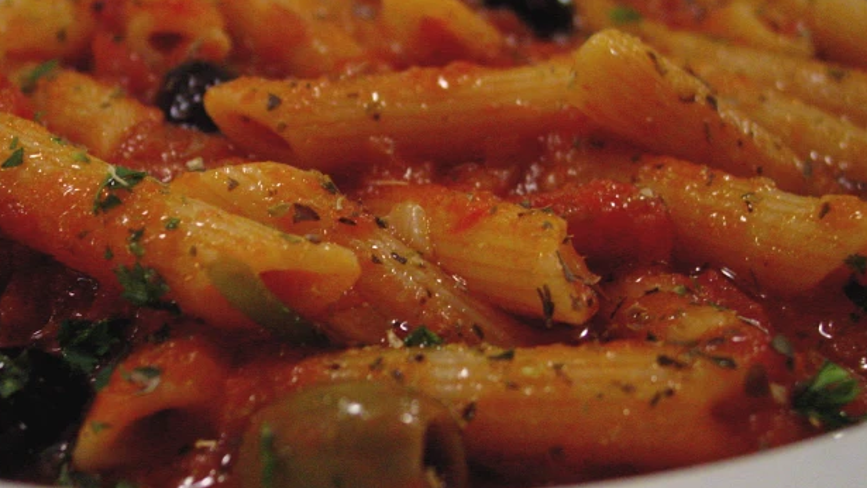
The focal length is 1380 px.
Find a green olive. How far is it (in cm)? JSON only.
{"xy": [353, 444], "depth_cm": 11.0}
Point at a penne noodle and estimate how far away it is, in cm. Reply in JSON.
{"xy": [561, 401], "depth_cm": 11.7}
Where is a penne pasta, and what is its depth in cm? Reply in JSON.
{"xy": [119, 219], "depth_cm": 12.4}
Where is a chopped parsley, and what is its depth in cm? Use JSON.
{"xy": [267, 460], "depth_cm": 11.1}
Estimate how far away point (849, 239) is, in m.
0.128
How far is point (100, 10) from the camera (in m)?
0.173
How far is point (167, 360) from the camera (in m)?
0.119
